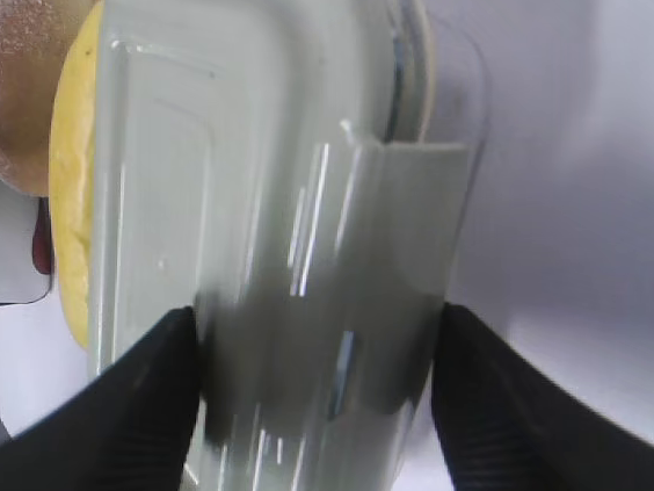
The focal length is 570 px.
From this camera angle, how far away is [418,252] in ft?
0.31

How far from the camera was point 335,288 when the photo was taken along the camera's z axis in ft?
0.30

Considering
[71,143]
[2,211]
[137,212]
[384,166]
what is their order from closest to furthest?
[384,166]
[137,212]
[71,143]
[2,211]

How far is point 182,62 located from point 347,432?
0.252ft

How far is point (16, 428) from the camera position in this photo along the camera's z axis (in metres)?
0.54

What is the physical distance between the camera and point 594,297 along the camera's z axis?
117mm

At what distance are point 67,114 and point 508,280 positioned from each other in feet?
0.62

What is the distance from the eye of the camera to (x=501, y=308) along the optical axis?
0.13m

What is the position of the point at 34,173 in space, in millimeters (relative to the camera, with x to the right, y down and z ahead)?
(-148, -37, 288)

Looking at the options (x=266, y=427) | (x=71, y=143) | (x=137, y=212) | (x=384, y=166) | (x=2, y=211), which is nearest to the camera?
(x=384, y=166)

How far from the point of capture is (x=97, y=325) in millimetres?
162

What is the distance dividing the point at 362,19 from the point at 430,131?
63 millimetres

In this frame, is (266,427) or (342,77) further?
(266,427)

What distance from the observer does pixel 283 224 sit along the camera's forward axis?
0.09 metres

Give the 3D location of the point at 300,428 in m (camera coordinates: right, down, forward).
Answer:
(-0.005, 0.033, 0.103)

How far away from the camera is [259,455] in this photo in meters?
0.11

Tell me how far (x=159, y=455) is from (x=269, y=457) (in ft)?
0.07

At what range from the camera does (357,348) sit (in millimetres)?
98

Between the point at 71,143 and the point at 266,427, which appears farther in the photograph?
the point at 71,143

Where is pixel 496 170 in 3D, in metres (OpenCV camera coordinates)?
(0.039, -0.017, 0.130)

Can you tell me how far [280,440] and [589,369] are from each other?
0.212 ft

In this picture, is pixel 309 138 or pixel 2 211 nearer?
pixel 309 138

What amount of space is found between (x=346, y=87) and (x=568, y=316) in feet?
0.23
